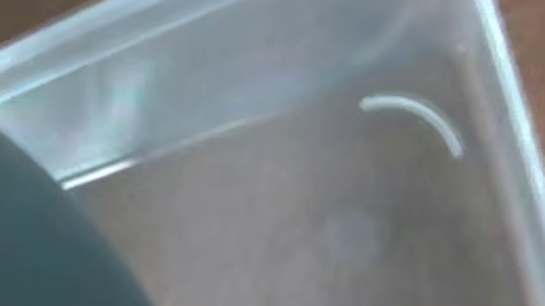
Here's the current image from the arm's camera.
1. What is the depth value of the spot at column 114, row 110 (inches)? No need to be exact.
11 in
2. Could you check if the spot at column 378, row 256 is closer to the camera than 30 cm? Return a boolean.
true
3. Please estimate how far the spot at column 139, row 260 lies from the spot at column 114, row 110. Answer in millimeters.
62 mm
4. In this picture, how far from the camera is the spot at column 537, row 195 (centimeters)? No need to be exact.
23 cm
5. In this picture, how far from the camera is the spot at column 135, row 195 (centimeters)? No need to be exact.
28 cm
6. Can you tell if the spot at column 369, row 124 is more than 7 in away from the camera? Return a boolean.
true
